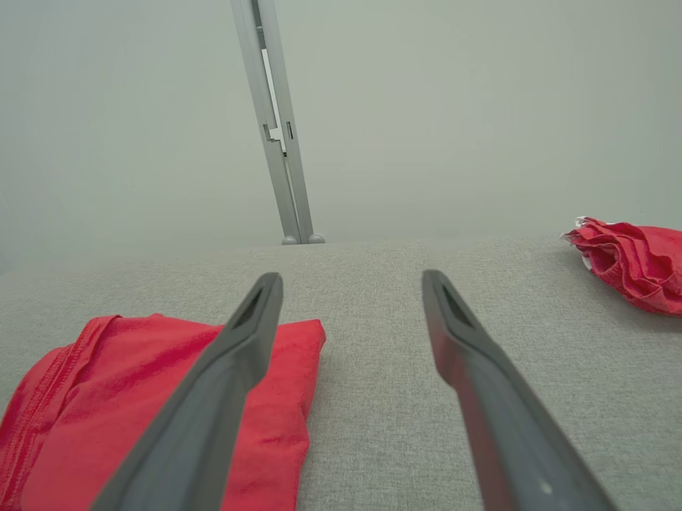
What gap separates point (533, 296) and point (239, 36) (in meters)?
0.70

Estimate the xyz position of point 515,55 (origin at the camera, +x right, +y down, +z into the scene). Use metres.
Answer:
(0.324, -0.374, 0.643)

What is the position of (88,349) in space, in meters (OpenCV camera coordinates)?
(-0.194, 0.072, 0.263)

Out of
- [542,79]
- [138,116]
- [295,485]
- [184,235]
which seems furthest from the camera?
[184,235]

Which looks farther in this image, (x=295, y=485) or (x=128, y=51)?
(x=128, y=51)

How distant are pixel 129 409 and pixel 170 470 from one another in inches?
8.29

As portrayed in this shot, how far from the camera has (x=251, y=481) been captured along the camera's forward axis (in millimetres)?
190

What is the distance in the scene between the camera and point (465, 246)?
0.45m

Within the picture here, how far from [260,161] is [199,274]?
1.355 ft

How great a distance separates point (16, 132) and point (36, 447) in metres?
0.93

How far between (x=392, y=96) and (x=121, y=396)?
66.9 cm

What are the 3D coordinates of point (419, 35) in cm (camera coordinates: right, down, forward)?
(14.6, -41.0, 64.4)

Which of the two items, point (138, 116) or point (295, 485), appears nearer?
point (295, 485)

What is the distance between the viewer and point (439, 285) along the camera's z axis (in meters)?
0.10

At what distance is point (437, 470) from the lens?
203 mm

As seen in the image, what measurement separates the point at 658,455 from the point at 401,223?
0.66m

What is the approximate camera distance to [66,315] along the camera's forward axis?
1.303 feet

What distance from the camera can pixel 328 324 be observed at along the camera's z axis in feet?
1.06

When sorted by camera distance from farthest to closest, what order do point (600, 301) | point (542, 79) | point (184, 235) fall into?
point (184, 235)
point (542, 79)
point (600, 301)

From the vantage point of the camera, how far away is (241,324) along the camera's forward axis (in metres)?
0.09

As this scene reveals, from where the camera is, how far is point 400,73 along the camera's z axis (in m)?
0.68

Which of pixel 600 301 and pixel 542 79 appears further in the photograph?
pixel 542 79

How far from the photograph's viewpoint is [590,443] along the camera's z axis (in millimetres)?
205
